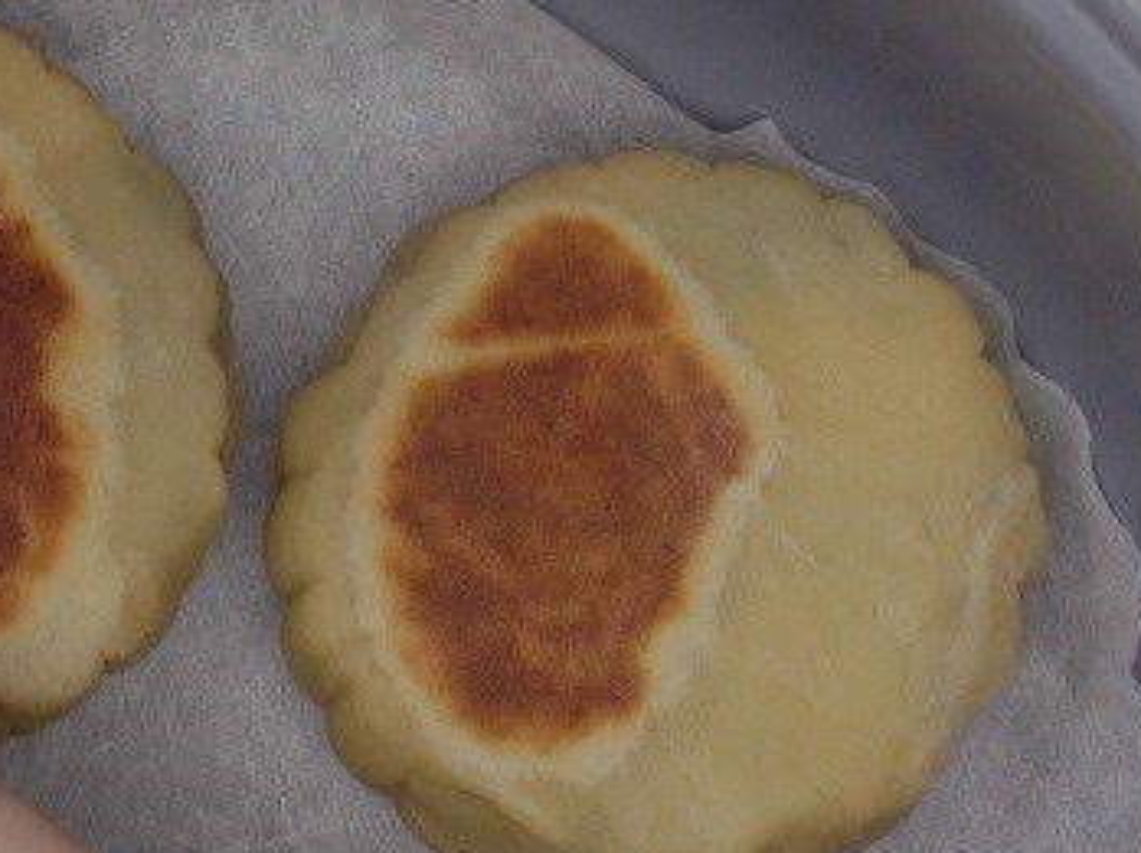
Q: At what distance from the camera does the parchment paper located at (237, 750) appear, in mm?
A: 448 mm
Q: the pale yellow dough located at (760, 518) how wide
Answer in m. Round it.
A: 0.09 m
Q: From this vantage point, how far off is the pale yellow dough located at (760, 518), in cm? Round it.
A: 42 cm
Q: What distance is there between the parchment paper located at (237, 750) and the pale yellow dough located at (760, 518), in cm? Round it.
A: 7 cm
